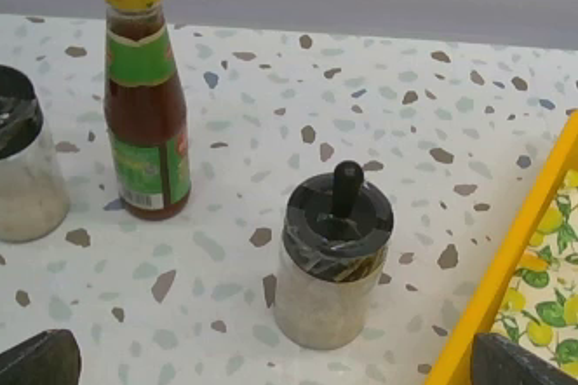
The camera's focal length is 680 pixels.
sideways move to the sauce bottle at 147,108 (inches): 3.5 to the left
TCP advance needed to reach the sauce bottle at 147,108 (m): 0.255
